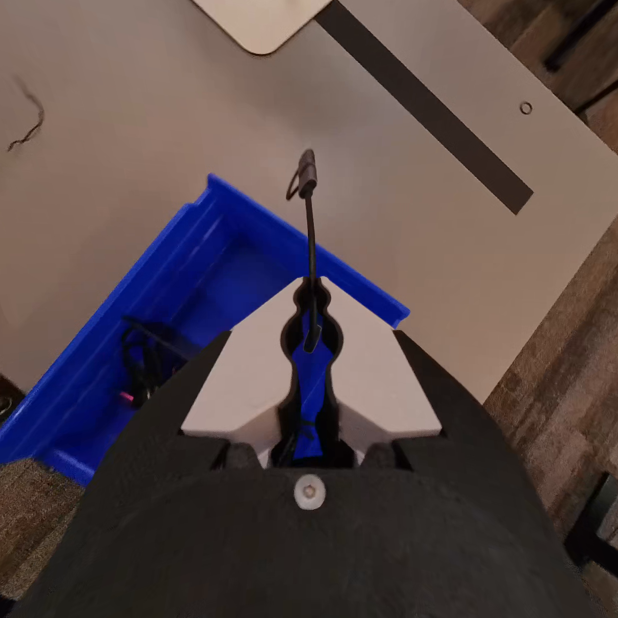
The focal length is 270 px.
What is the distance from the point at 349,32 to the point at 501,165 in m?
0.28

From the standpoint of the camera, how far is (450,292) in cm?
35.3

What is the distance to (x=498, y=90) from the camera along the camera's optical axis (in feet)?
1.26

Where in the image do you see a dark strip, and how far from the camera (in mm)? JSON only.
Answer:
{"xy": [427, 106], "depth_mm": 370}

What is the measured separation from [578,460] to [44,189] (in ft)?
5.85

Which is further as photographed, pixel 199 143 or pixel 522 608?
pixel 199 143

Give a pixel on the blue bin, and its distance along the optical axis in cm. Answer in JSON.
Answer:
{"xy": [256, 206], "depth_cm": 23.3}

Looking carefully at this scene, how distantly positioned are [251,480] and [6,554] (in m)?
1.45

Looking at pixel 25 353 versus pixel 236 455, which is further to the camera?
pixel 25 353

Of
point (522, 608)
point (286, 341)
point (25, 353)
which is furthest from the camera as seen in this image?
point (25, 353)

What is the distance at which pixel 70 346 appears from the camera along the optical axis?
207 millimetres

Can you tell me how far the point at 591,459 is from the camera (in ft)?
3.62

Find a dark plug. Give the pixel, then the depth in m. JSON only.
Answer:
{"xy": [307, 170], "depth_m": 0.173}

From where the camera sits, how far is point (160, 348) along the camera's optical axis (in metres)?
0.27

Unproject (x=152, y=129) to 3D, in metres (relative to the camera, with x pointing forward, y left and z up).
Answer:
(0.328, 0.191, 0.217)

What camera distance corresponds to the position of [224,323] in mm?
319

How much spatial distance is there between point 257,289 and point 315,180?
0.597ft

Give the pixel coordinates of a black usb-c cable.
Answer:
(310, 234)

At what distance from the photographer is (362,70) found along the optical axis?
36.3cm

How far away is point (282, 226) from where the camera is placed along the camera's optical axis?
0.23 metres

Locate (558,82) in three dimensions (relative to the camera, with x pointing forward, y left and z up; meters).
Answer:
(1.228, -1.168, 1.058)
